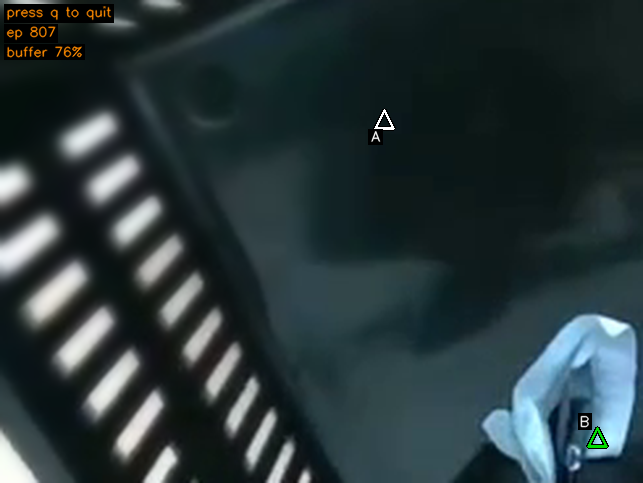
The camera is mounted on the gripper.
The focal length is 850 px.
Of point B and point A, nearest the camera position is point B.
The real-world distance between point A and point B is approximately 6.0 centimetres.
